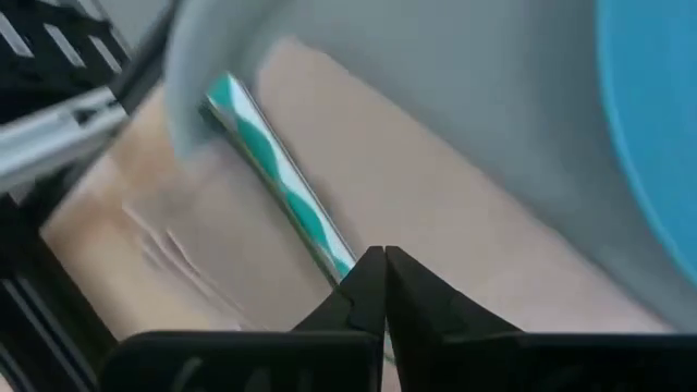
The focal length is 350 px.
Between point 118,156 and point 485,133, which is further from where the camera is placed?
point 118,156

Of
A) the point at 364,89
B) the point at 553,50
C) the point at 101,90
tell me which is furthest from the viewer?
the point at 101,90

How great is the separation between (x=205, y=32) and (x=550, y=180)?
0.487 feet

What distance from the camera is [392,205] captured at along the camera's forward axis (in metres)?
0.14

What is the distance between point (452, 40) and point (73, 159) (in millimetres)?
197

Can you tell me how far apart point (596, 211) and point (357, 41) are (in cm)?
11.0

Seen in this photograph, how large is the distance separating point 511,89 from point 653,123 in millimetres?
43

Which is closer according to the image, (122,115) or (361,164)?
(361,164)

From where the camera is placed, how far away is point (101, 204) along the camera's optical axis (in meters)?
0.20

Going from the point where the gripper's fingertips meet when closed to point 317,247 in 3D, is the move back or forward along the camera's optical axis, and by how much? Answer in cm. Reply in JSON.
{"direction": "forward", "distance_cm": 3.9}

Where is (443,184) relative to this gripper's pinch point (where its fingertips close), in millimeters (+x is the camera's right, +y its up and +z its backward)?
(26, 24, -29)

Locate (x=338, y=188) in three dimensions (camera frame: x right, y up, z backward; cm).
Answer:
(-0.5, 0.4, -15.2)

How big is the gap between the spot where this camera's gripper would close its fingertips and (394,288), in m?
0.02

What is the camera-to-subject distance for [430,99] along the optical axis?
13.6cm

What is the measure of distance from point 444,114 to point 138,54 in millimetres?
153

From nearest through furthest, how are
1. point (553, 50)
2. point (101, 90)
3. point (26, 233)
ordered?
1. point (553, 50)
2. point (101, 90)
3. point (26, 233)

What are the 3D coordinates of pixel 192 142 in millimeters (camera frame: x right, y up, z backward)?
(-74, 27, -167)

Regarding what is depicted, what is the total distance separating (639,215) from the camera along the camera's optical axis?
124 mm

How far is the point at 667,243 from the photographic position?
10.9cm

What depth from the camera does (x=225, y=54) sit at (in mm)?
153

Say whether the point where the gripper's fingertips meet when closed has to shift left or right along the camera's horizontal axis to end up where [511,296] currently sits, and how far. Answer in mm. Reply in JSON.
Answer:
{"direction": "right", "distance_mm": 53}

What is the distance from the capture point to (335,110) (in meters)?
0.15

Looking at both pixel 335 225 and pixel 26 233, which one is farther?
pixel 26 233

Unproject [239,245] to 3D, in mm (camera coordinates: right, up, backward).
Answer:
(-56, -24, -180)

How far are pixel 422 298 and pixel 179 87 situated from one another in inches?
5.47

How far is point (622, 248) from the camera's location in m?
0.13

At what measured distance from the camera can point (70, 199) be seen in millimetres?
209
